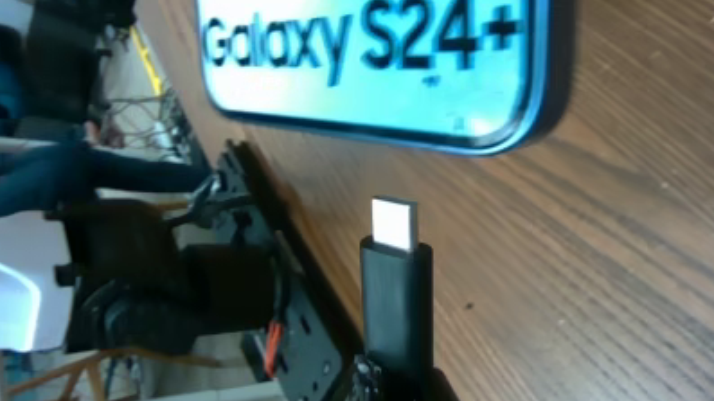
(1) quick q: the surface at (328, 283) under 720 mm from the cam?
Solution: Yes
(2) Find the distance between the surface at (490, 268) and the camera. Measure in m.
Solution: 0.319 m
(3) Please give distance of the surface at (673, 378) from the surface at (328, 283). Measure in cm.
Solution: 24.4 cm
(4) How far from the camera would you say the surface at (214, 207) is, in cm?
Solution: 45.6 cm
